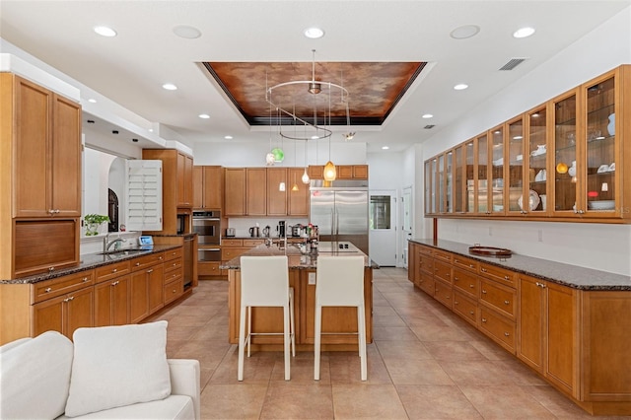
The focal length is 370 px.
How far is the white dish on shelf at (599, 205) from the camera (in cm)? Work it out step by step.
Endpoints: (587, 205), (615, 205)
True size: about 20.9 cm
Size in pixels = 615 - 587 = 28 px
Depth = focal length * true size / size in pixels = 370 * 20.9 / 28 = 276.2 cm
